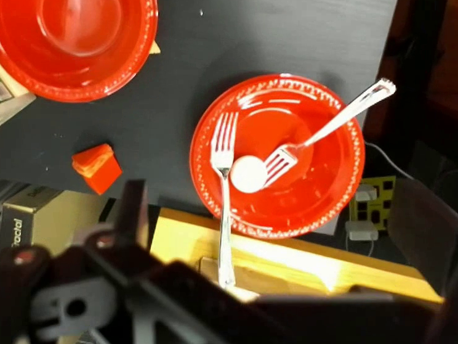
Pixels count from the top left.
The physical width of the red block comes out to 4.7 cm.
The white egg-like ball sits 49.4 cm from the camera.
Looking through the camera, the red block is about 48.7 cm away.
The range from the camera to the fork is 46.7 cm.
The segment joining the empty red bowl at column 73, row 7 and the red block at column 96, row 169 has a length of 17.4 cm.
